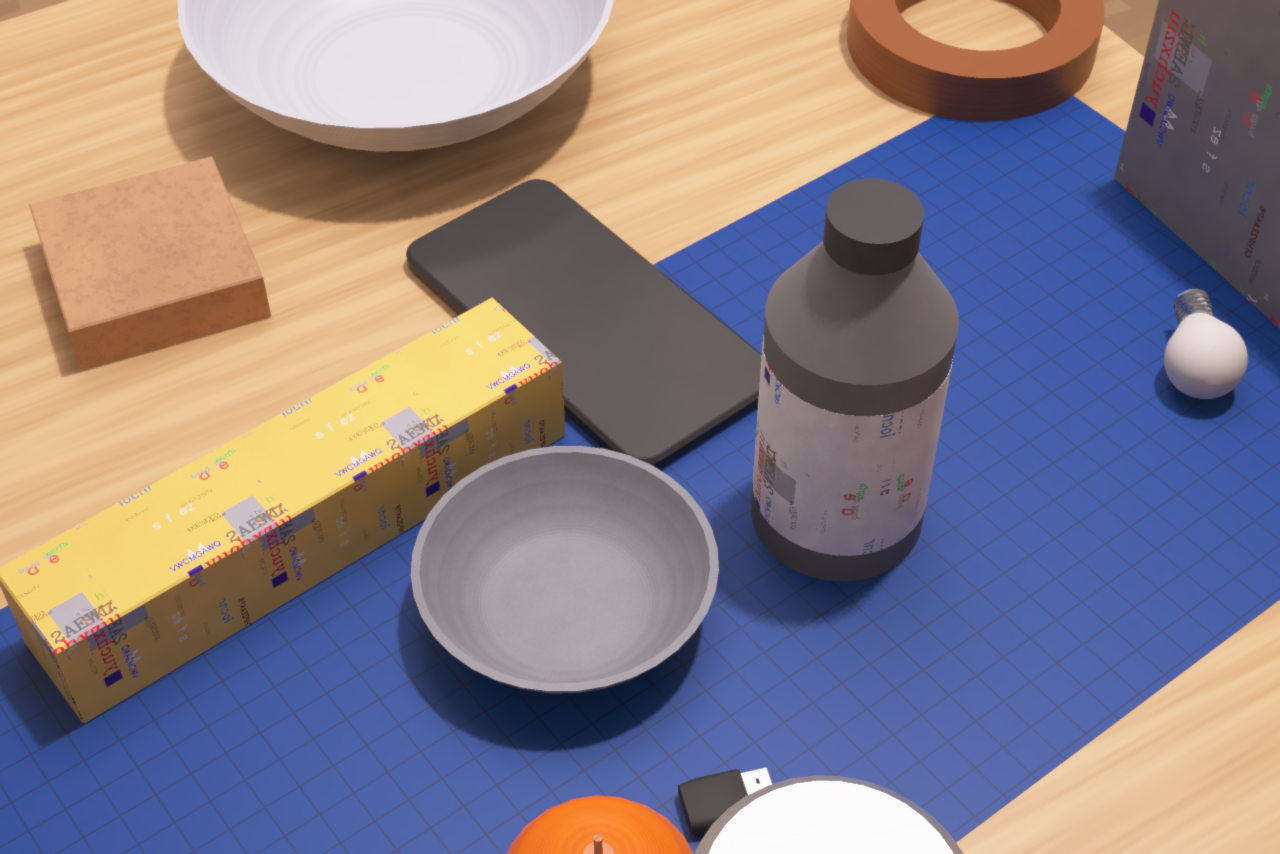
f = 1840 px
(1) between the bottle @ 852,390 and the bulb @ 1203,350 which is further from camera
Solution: The bulb.
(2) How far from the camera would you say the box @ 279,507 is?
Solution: 0.624 m.
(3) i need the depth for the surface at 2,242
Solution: 0.773 m.
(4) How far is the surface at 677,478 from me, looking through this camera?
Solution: 0.687 m.
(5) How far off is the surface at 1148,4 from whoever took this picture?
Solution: 2.411 m.
